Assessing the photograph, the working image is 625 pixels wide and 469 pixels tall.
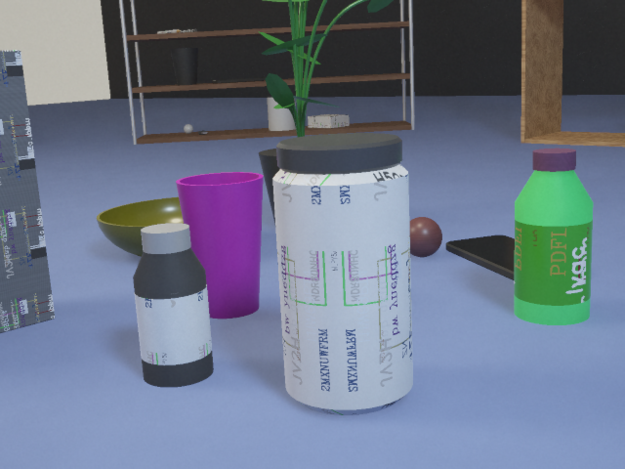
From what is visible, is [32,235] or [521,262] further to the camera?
[32,235]

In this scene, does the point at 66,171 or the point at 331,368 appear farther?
the point at 66,171

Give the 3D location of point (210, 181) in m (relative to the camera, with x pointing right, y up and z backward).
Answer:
(-0.084, 0.044, -0.641)

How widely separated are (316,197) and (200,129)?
83.56 inches

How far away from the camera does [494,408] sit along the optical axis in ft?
1.425

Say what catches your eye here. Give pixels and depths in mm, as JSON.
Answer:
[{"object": "cup", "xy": [226, 236], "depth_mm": 592}, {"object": "jar", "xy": [344, 271], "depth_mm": 411}]

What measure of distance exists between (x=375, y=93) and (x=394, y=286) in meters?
3.651

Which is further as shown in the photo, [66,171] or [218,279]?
[66,171]

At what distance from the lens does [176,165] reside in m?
1.589

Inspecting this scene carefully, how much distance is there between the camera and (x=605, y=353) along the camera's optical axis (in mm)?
505

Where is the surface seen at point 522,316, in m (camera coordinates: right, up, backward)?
(0.156, -0.060, -0.574)

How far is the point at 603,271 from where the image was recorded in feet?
2.262

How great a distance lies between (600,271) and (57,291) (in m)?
0.491

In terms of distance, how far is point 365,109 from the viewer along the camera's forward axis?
3.003 metres

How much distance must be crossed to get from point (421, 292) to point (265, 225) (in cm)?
34.5

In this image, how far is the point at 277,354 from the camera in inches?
20.96

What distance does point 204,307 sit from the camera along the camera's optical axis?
491 mm

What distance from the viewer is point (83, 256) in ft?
2.771
